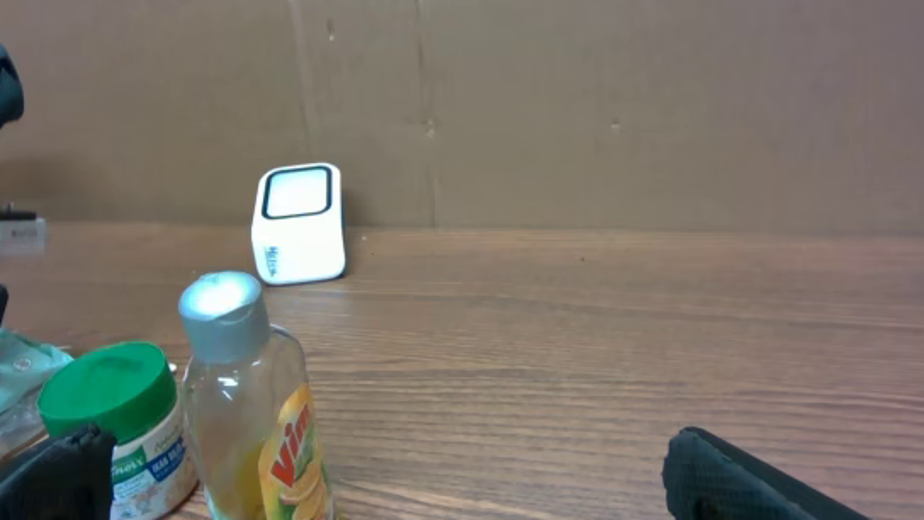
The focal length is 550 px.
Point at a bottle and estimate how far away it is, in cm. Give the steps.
Position in the image: (247, 398)
Opposite edges: (189, 437), (313, 407)
Apparent span = √((313 − 189)² + (437 − 407)²) = 128 px
True span ≈ 5.0 cm
Depth = focal length × true span / apparent span = 550 × 5.0 / 128 = 21.5 cm
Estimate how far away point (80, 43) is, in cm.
69.9
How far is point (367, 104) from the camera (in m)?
0.618
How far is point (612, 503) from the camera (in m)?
0.292
